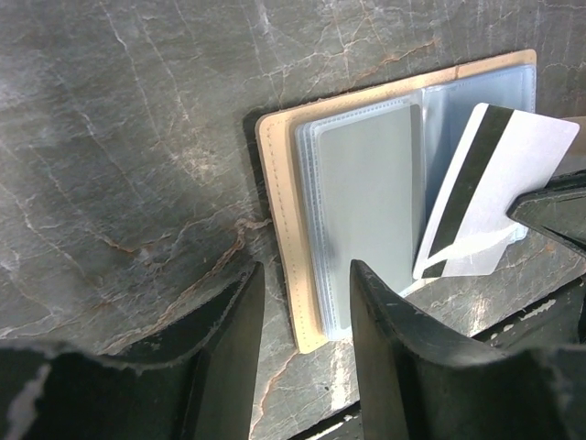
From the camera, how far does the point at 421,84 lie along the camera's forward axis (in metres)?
0.17

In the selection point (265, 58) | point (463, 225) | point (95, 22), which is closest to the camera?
point (95, 22)

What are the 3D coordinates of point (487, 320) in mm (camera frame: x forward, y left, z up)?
(253, -128, -66)

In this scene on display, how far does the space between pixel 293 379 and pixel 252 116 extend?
11.6cm

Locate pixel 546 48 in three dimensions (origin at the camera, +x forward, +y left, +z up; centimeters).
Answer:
(20.7, -13.7, 9.3)

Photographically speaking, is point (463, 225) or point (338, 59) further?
point (463, 225)

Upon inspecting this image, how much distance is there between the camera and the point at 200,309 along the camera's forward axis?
9.9cm

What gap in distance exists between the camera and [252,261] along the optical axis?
151 millimetres

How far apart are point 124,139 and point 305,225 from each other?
69mm

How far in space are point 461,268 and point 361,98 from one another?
109 mm

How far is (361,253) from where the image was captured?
170mm

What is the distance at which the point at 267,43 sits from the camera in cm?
13.1

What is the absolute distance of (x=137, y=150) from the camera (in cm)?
12.1

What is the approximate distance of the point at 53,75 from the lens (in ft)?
0.35

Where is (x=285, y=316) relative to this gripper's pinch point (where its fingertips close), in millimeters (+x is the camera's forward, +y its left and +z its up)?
(17, 8, -21)

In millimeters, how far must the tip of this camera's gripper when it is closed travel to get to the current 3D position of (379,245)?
42

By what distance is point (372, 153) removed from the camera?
15.8 centimetres

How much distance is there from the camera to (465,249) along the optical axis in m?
0.20

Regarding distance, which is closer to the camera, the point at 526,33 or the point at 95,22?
the point at 95,22

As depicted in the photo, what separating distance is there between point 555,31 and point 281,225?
0.623 ft

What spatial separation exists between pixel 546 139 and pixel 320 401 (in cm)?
15.9

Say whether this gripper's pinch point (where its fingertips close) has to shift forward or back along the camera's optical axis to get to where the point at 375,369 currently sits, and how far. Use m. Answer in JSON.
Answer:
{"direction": "back", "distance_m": 0.062}

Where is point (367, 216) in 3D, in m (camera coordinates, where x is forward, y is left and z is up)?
(0.166, -0.031, 0.001)

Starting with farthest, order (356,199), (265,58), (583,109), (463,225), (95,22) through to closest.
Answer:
(583,109) → (463,225) → (356,199) → (265,58) → (95,22)

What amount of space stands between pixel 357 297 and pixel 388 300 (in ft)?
0.06

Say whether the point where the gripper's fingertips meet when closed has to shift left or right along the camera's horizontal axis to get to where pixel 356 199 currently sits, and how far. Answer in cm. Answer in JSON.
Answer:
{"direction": "right", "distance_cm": 2.1}

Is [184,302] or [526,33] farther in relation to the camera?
[526,33]
